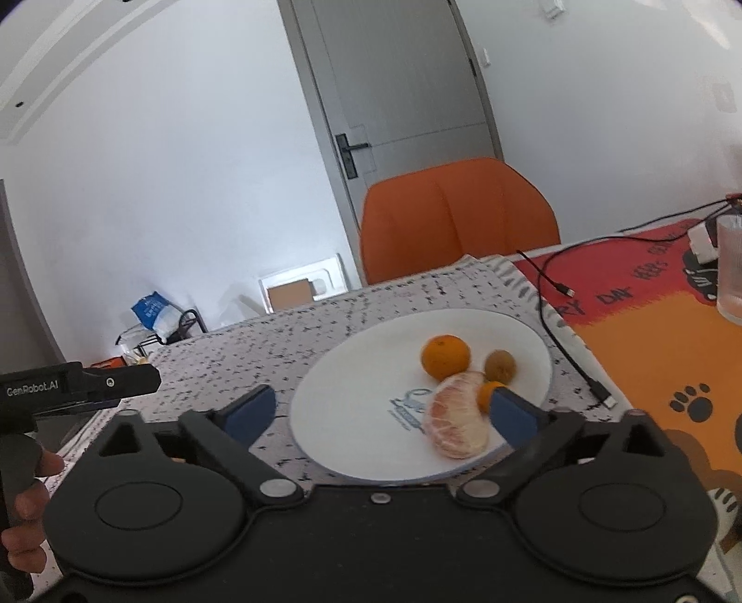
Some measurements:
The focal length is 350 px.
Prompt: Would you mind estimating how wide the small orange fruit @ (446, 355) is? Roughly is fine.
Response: 4 cm

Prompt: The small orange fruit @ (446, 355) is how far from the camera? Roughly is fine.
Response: 28 cm

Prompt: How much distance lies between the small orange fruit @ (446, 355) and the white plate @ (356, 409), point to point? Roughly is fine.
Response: 9 cm

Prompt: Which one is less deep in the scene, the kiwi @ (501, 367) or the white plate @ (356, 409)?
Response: the kiwi

